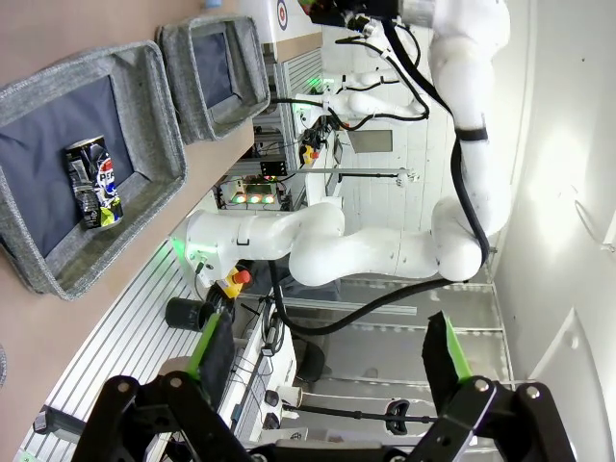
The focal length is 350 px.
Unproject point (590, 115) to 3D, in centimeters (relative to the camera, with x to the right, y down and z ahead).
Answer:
(207.4, -89.8, 191.2)

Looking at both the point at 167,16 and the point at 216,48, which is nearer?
the point at 167,16

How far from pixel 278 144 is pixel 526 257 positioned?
2.760 meters

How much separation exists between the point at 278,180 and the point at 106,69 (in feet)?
6.673

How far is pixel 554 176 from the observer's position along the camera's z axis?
8.427ft

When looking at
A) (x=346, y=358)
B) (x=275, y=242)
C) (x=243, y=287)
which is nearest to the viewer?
(x=275, y=242)

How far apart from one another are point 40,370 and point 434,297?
4049 mm

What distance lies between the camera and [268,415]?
1212 millimetres

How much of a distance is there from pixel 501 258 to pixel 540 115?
1.784m

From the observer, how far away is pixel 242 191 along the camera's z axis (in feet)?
8.807

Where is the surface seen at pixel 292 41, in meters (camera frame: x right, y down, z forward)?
(-0.118, -1.078, 1.740)

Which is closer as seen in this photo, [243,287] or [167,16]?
[167,16]

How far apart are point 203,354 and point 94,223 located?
0.356 meters

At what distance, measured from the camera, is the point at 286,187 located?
2.440 metres

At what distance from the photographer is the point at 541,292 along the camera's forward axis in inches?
106.72

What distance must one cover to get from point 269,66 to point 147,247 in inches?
53.65

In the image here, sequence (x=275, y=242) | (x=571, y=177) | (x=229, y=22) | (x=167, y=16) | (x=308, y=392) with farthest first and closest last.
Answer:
1. (x=308, y=392)
2. (x=571, y=177)
3. (x=275, y=242)
4. (x=229, y=22)
5. (x=167, y=16)

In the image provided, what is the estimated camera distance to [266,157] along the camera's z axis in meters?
1.977

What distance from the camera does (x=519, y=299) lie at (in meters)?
3.199

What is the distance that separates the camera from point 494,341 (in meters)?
3.309

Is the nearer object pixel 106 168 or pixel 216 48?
pixel 106 168

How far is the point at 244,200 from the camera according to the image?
8.715 ft

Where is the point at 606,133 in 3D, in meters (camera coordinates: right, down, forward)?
(2.028, -0.710, 1.721)
